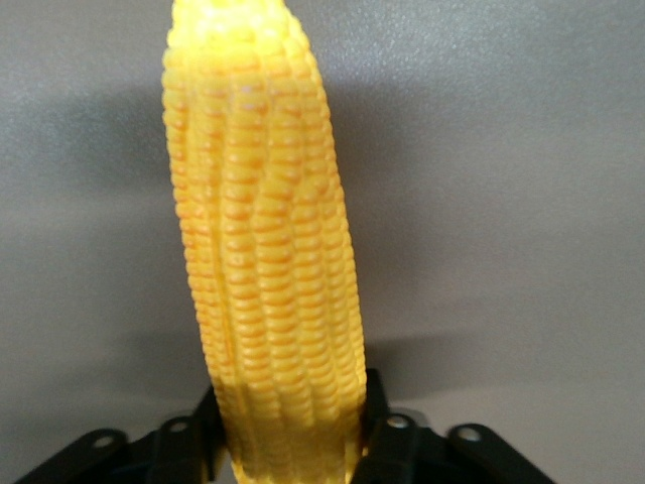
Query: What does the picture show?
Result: A yellow ear of corn stands between two black gripper jaws against a plain grey surface.
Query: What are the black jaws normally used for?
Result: They are used for grasping and holding objects.
Query: does the corn near (266, 252) exceed 2.2 inches in distance from the camera
Write 1 for yes and 0 for no.
Result: 1
Query: I need to know if the point at (338, 358) is closer than 2 inches to the camera. Write 1 for yes and 0 for no.
Result: 0
Query: From the camera's point of view, which is nearer: the point at (219, 49) or the point at (340, 56)?
Result: point at (219, 49)
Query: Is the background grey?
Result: Yes, it's grey.
Query: Tell me the distance from the viewpoint to the point at (203, 271). (Unit: inches) A rough figure will do. Just the number.
Result: 4
